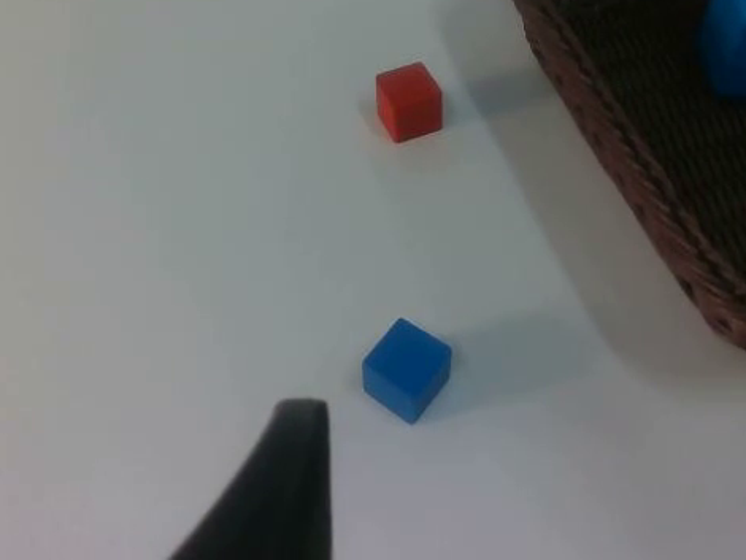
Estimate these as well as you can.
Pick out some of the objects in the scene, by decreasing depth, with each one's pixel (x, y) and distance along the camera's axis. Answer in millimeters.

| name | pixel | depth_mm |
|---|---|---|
| red cube | [408, 95] | 523 |
| blue cube | [408, 367] | 418 |

